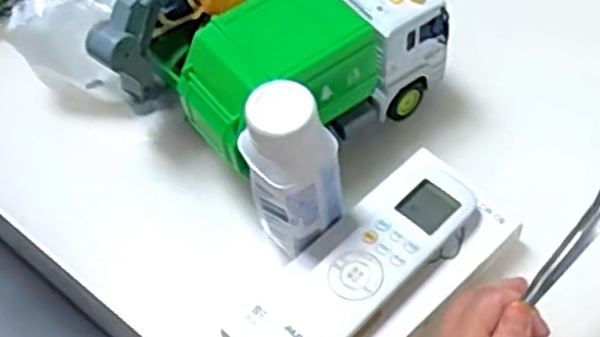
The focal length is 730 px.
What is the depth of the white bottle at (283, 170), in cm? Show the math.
Opposite edges: (270, 81), (314, 241)
True size: about 10.1 cm
Size in the image = sqrt((314 - 270)^2 + (241 - 81)^2) = 166 px
Distance = focal length * true size / size in the image = 730 * 10.1 / 166 = 44.4 cm
